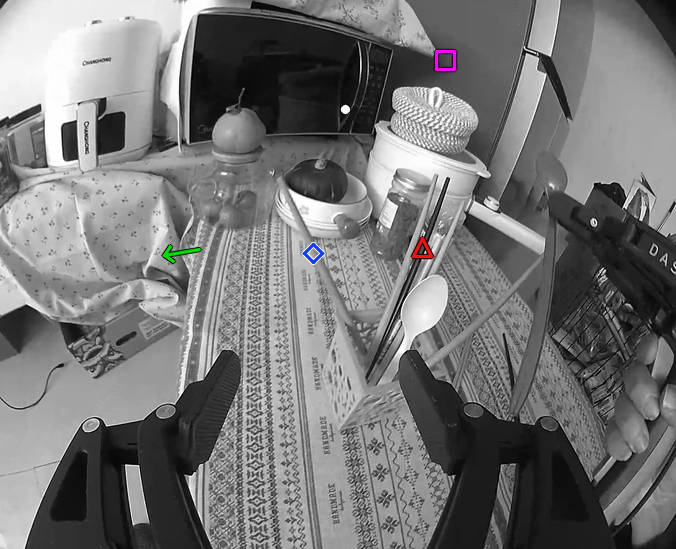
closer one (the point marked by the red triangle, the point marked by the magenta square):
the point marked by the red triangle
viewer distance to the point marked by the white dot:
56.9 centimetres
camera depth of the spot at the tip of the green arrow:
48.1 centimetres
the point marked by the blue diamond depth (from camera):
19.6 centimetres
